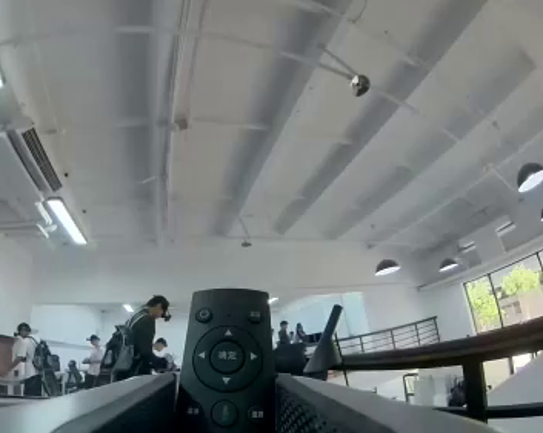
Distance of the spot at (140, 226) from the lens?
3678 millimeters
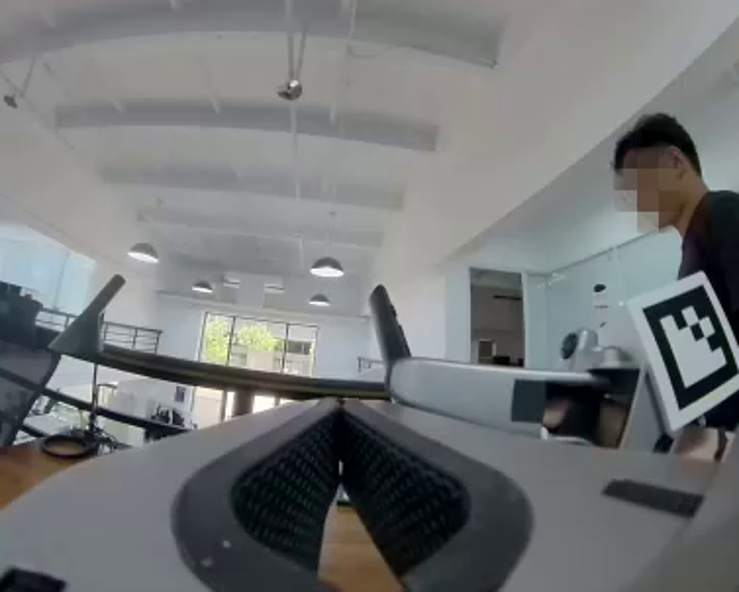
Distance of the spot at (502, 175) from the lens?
2182 millimeters
